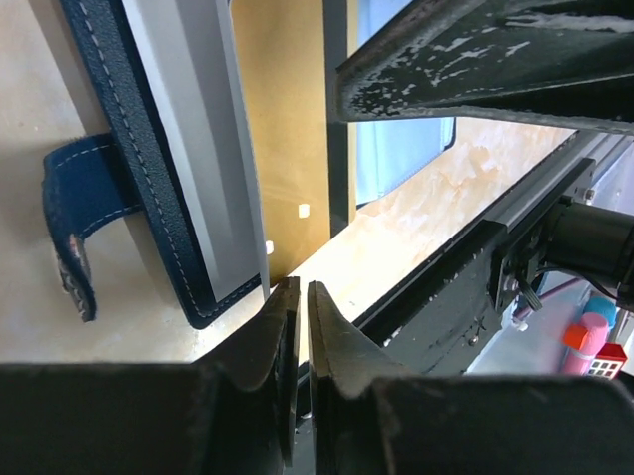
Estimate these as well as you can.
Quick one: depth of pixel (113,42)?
86mm.
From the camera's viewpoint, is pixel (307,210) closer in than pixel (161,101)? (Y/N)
N.
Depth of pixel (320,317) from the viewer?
108mm.
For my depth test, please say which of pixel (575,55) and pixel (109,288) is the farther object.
Pixel (109,288).
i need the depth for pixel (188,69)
97mm.
